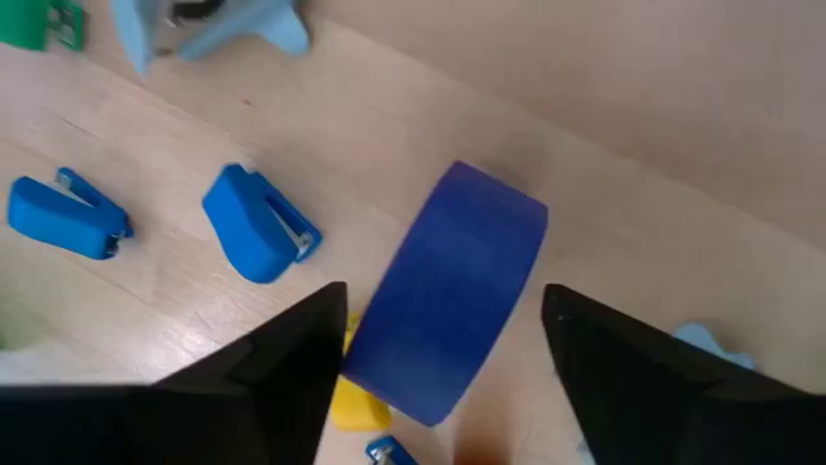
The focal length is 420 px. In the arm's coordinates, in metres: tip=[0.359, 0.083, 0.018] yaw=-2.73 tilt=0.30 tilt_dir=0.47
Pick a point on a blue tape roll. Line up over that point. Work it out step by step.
Blue tape roll: at (436, 314)
Where the gripper would land: (452, 304)
Error right in the image: about 0.000 m
Error up in the image: about 0.009 m (measured in the arm's xy plane; from this camera angle, the point appears below the landing spot)
Image right, in the arm's axes = (cos(yaw), sin(yaw)) = (cos(-2.73), sin(-2.73)) = (-0.916, -0.400)
Image up, in the arm's axes = (-sin(yaw), cos(yaw)) = (0.400, -0.916)
Move = error right * image right + error up * image up = 0.000 * (-0.916, -0.400) + 0.009 * (0.400, -0.916) = (0.004, -0.008) m
New position = tip + move = (0.359, 0.083) + (0.004, -0.008) = (0.363, 0.075) m
Distance to move = sqrt(0.004^2 + (-0.008)^2) = 0.009 m
Lined up already (within 0.02 m)? 0.009 < 0.02, so yes
